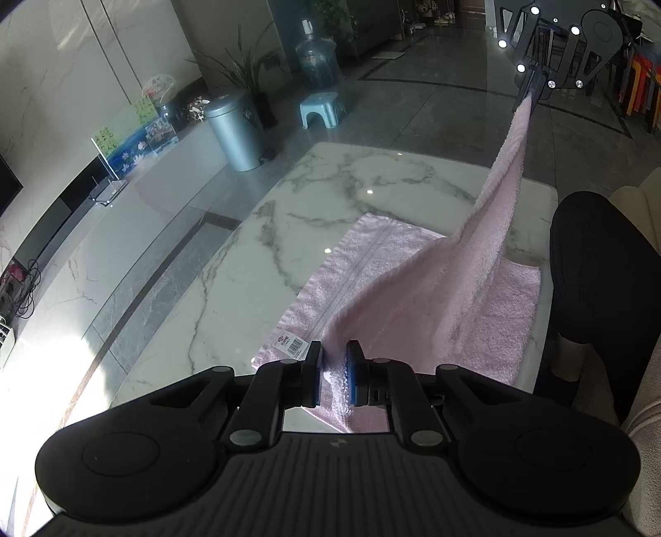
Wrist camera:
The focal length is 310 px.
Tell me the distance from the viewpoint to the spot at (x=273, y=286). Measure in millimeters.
495 millimeters.

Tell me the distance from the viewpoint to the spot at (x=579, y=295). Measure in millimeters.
340 millimeters.

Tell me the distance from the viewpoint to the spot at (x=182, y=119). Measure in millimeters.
1367 millimeters.

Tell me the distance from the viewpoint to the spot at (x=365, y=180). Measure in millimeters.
606 millimeters.

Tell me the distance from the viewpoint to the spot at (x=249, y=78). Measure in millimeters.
1500 millimeters.

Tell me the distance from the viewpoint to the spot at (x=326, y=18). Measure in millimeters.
1848 millimeters.

